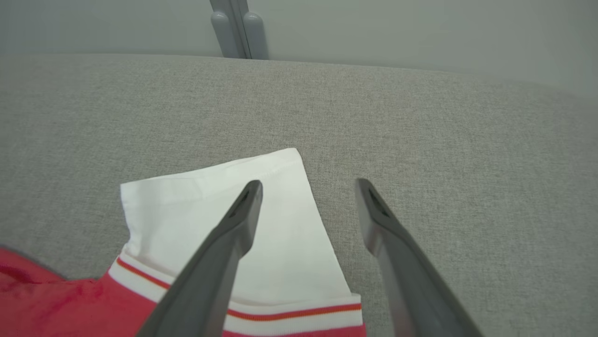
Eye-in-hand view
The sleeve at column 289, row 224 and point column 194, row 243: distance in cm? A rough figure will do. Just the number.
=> 7
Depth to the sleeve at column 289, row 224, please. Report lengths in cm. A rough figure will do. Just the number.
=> 17
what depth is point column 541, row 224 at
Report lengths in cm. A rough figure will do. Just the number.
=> 17
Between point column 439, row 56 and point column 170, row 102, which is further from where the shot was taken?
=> point column 439, row 56
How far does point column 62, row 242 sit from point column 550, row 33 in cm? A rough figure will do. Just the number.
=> 76
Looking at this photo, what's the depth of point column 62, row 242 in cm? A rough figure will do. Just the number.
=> 16
